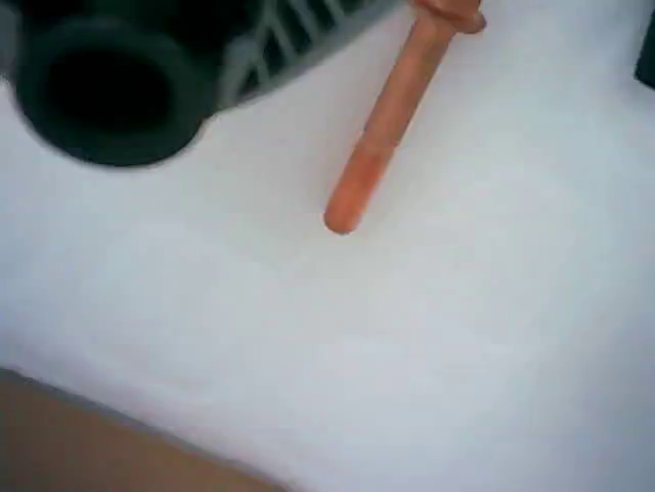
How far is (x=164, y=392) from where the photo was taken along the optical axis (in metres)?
0.25

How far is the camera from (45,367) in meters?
0.25

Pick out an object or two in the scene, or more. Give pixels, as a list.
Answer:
- held sleeve (111,91)
